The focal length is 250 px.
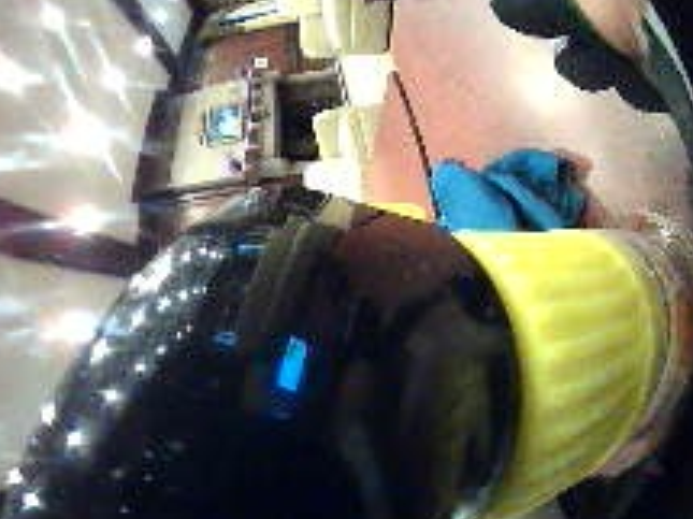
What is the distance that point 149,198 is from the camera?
11.319 feet

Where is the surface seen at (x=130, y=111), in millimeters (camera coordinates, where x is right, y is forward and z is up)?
(-3606, 2743, 2581)

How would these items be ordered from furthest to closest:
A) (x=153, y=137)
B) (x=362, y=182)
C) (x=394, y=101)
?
(x=153, y=137) > (x=362, y=182) > (x=394, y=101)

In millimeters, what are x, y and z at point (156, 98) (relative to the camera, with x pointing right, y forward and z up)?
(-3597, 3305, 3210)

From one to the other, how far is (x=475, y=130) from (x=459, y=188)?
0.127 m

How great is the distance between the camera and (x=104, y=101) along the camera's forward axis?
2.142 metres

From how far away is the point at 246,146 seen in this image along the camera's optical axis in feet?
11.064

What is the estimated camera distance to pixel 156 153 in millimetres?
3356

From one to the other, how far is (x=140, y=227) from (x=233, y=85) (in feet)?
10.357

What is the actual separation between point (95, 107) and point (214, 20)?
3.419 metres

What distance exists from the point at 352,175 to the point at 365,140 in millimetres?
277

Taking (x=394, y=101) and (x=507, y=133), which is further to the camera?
(x=394, y=101)

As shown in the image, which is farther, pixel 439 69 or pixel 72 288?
pixel 72 288

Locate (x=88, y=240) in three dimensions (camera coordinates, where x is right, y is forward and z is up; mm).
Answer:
(-3582, 2289, 197)

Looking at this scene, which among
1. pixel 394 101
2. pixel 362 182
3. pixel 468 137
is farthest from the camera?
pixel 362 182

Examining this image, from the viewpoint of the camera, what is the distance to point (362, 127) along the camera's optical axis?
1.704 m

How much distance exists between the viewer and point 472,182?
228mm

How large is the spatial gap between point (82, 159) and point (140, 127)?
147.2 cm

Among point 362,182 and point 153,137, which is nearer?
point 362,182

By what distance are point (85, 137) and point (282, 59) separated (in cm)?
358.1

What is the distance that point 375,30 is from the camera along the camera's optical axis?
4.243 ft

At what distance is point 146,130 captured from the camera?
325.2cm

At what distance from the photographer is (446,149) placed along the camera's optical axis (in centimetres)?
39.4
